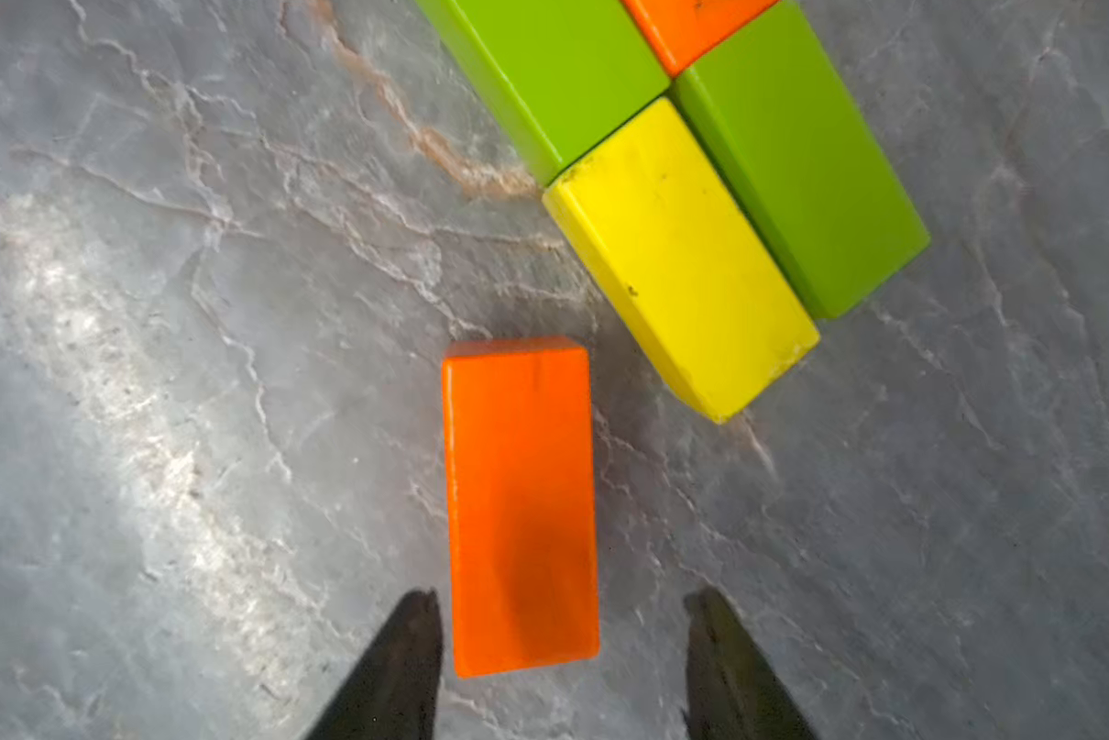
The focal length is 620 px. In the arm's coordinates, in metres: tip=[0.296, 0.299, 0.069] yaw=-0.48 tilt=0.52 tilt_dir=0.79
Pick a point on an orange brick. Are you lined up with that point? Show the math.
Orange brick: pixel (520, 508)
Going straight down, the gripper lands at: (530, 557)
Offset right in the picture ≈ -0.001 m
Offset up in the picture ≈ 0.009 m
Picture right, in the arm's axes = (cos(yaw), sin(yaw)) = (cos(-0.48), sin(-0.48)) = (0.887, -0.462)
Picture up, in the arm's axes = (-sin(yaw), cos(yaw)) = (0.462, 0.887)
Move = offset right · picture right + offset up · picture up = -0.001 · (0.887, -0.462) + 0.009 · (0.462, 0.887) = (0.003, 0.008) m
Target = tip + move = (0.296, 0.299) + (0.003, 0.008) = (0.299, 0.307) m
Distance to move = √(0.003² + 0.008²) = 0.009 m
Lined up (within 0.02 m)? 0.009 < 0.02, so yes
